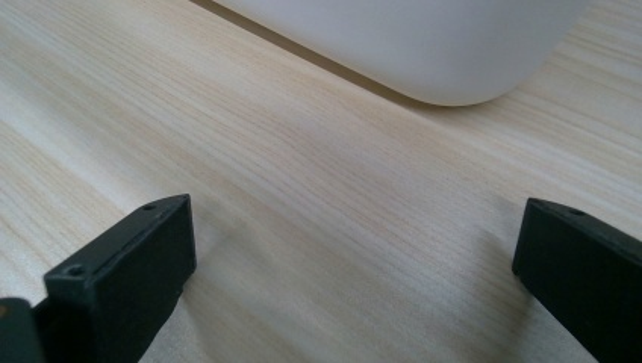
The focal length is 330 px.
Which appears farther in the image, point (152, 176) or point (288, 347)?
point (152, 176)

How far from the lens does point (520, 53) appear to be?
0.389 feet

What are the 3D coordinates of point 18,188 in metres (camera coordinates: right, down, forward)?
(-0.131, 0.003, 0.142)

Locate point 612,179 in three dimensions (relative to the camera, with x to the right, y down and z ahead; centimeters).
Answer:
(11.6, -0.1, 12.9)

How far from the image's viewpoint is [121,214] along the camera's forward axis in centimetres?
13.5

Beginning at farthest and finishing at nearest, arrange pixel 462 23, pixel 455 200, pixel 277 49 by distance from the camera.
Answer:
pixel 277 49
pixel 455 200
pixel 462 23

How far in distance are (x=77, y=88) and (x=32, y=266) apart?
8.9 centimetres

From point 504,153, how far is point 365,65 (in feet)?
0.227

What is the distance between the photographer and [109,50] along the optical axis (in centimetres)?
17.5

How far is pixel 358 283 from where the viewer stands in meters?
0.118

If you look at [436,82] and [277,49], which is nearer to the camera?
[436,82]

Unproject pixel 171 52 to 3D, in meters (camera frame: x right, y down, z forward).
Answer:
(-0.078, -0.068, 0.172)

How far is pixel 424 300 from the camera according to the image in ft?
0.378

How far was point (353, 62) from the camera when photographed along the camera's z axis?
0.144 m

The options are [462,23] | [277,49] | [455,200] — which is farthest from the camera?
[277,49]

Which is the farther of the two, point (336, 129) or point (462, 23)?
point (336, 129)

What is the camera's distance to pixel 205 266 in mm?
124

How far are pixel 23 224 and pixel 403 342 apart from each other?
157mm

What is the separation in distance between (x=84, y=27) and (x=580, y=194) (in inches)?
10.17

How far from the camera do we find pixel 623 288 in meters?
0.062

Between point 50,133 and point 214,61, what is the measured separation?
0.274ft

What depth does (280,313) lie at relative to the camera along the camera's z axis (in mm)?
115

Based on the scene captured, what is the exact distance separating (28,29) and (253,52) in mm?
134
